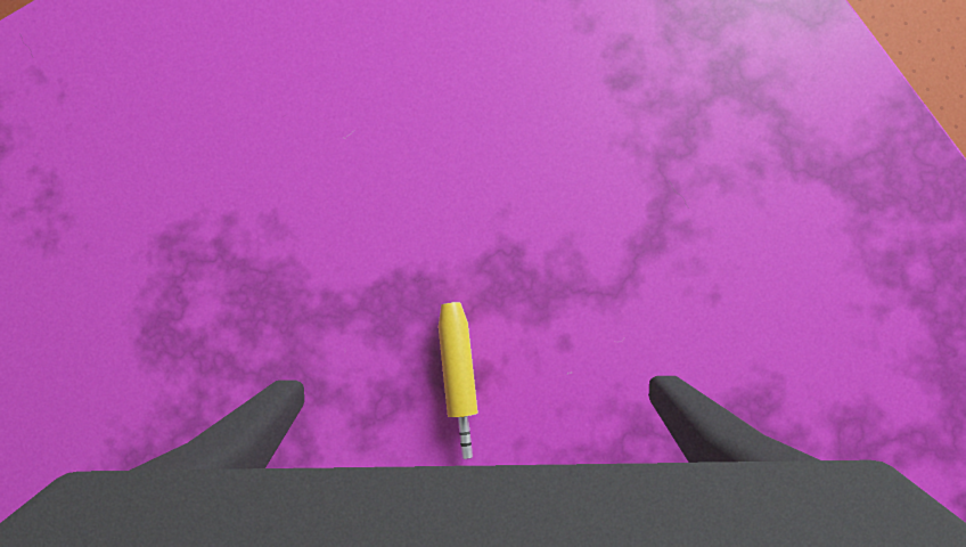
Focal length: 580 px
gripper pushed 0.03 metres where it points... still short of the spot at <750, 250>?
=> yes
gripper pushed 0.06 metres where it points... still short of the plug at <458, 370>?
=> no
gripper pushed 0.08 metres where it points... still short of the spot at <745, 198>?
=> no
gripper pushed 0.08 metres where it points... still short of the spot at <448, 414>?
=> no
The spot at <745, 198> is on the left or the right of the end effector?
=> right
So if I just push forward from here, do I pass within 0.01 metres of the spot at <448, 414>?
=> no
